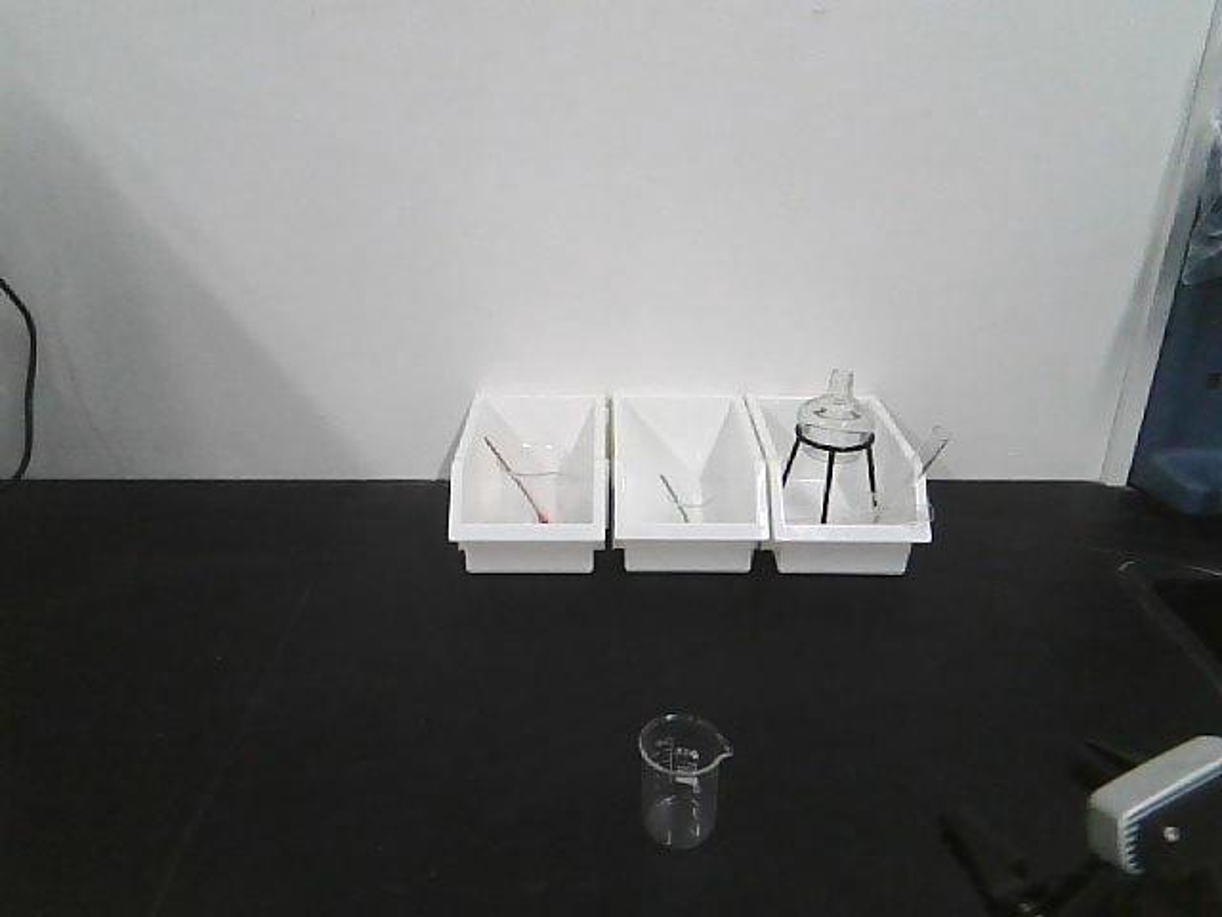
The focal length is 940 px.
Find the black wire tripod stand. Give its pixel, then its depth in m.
(860, 446), 1.047 m
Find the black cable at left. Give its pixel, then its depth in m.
(31, 358), 1.076 m
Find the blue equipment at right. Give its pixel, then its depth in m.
(1179, 463), 1.090 m
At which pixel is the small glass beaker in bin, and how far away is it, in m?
(533, 461), 1.117 m
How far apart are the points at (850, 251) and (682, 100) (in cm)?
24.7
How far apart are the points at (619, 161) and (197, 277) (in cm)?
49.0
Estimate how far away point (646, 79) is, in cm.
96.8
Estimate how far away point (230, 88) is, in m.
0.97
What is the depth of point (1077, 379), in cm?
110.5
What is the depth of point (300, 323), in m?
1.07
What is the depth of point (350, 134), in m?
0.99
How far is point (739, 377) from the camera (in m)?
1.10
